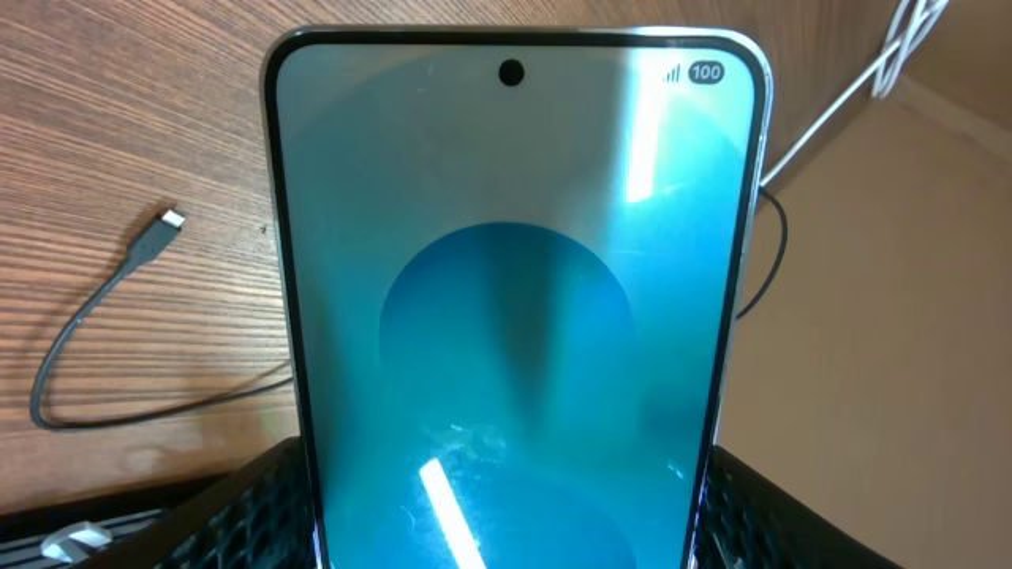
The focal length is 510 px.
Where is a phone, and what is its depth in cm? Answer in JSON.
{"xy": [514, 166], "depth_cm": 7.5}
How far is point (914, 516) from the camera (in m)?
0.630
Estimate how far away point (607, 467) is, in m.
0.091
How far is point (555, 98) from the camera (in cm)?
7.2
